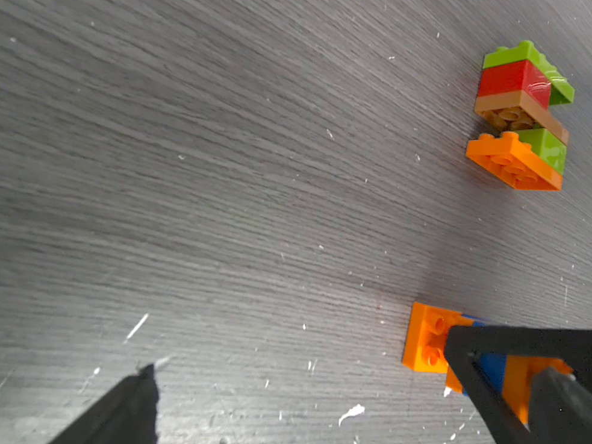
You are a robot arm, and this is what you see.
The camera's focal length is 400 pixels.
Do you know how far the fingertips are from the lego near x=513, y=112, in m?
0.209
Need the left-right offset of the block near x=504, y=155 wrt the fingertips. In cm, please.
right: 10.1
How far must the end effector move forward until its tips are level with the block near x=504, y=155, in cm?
15.9
